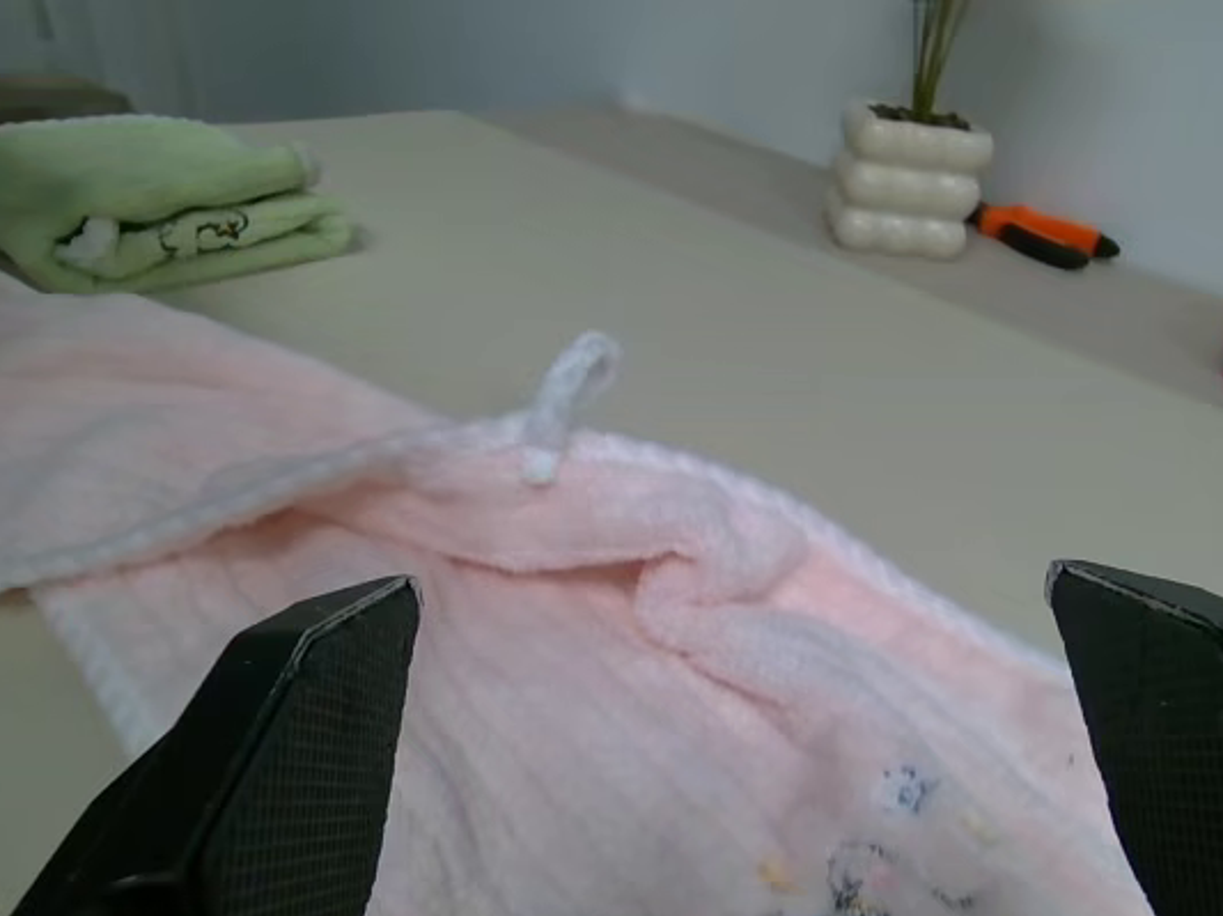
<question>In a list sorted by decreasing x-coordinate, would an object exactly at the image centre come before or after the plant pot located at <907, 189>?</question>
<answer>After</answer>
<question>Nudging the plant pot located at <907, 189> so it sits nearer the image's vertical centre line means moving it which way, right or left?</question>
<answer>Left</answer>
